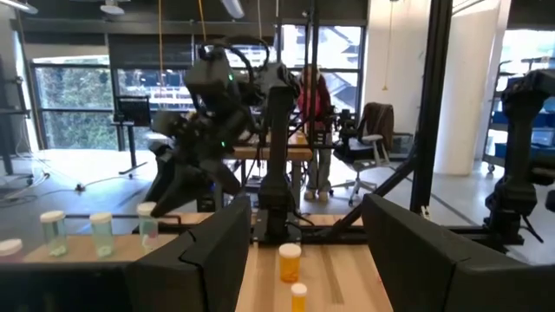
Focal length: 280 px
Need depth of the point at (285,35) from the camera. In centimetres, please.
Approximately 426.9cm.
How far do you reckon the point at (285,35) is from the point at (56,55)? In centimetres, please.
About 349.1cm apart.
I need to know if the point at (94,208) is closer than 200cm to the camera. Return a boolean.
false
